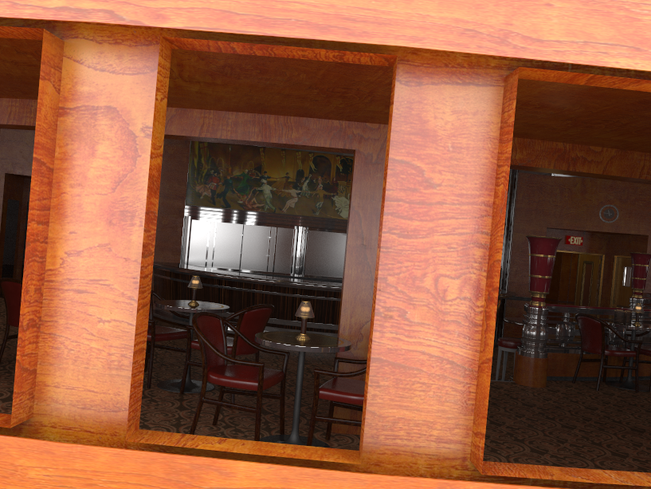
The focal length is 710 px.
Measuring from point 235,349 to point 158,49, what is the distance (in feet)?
11.3

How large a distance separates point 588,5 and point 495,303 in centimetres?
108

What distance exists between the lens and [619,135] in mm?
4725

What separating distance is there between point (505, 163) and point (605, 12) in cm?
61

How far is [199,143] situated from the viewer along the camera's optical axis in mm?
14187

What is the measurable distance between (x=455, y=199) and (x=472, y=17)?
65cm

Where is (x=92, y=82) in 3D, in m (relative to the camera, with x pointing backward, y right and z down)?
(-2.66, -0.88, -0.61)

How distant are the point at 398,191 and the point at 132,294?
1073 millimetres

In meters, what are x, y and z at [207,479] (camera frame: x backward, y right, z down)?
(-2.44, -0.41, 0.81)

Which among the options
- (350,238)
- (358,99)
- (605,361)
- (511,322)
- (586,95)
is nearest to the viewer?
(586,95)

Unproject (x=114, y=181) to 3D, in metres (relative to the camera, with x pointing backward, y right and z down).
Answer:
(-2.66, -0.80, -0.24)

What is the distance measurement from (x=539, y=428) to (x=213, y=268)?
379 inches

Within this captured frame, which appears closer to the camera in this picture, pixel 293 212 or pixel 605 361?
pixel 605 361

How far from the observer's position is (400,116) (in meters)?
2.63

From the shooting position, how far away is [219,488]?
2.44 m

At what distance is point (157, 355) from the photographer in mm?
7488

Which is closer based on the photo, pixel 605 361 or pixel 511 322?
pixel 605 361

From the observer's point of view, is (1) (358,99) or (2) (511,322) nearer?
(1) (358,99)

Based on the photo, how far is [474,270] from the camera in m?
2.65

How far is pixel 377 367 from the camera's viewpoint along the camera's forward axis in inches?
104

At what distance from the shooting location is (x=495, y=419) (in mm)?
5972

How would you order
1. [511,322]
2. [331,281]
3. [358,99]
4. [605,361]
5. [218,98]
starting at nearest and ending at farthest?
[358,99] < [218,98] < [605,361] < [511,322] < [331,281]

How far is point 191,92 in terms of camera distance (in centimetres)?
451
